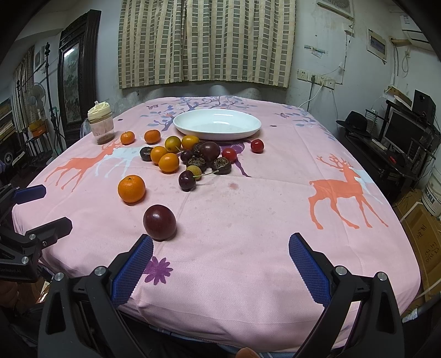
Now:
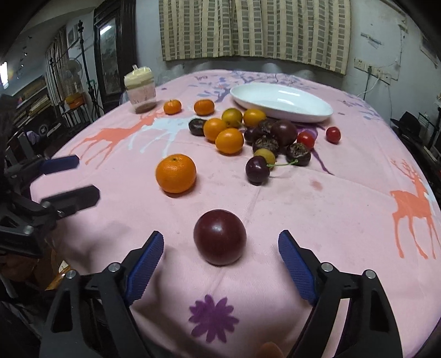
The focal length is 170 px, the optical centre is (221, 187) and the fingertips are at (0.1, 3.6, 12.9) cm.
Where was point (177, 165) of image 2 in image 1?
[132, 182]
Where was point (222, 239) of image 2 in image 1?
[159, 222]
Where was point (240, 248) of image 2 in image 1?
[172, 228]
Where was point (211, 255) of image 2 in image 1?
[154, 233]
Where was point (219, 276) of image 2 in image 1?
[160, 246]
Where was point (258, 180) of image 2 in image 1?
[187, 187]
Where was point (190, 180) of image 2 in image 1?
[141, 193]
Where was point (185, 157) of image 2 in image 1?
[137, 176]
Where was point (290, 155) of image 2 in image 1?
[214, 167]
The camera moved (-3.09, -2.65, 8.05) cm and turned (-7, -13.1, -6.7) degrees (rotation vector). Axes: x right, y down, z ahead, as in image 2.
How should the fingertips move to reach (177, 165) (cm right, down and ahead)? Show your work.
Same point in image 1: (132, 182)
Lens distortion: too large to triangulate
Estimated depth: about 16.9 cm
Right of the camera = (x - centre x) * depth / focal length = (177 - 221) * 16.9 / 170 = -4.4 cm
Down from the camera = (y - centre y) * depth / focal length = (165 - 187) * 16.9 / 170 = -2.2 cm
Offset = (right, down, depth) - fingertips = (-4.4, -2.2, 16.9) - (0.1, 3.6, 12.9) = (-4.5, -5.8, 4.0) cm
Would the fingertips close on that exact spot? no
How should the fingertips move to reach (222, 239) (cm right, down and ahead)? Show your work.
Same point in image 1: (159, 222)
Lens distortion: small
Corrected for the turn = (159, 222) rotated by (7, 13.1, 6.7) degrees = (199, 195)
Parallax in y = 195 - 239 = -44 px
Pixels from centre = 195 - 187 = 8 px
Depth = (focal length * move down - pixels from centre * move ahead) / parallax = (170 * (-2.65) - 8 * 8.05) / (-44) = (-450.5 - 64.4) / (-44) = -514.9 / (-44) = 11.7 cm
Right of the camera = (x - centre x) * depth / focal length = (222 - 221) * 11.7 / 170 = 0.1 cm
Down from the camera = (y - centre y) * depth / focal length = (239 - 187) * 11.7 / 170 = 3.6 cm
Offset = (right, down, depth) - fingertips = (0.1, 3.6, 11.7) - (0.1, 3.6, 12.9) = (0.0, 0.0, -1.2) cm
Would the fingertips close on that exact spot? yes
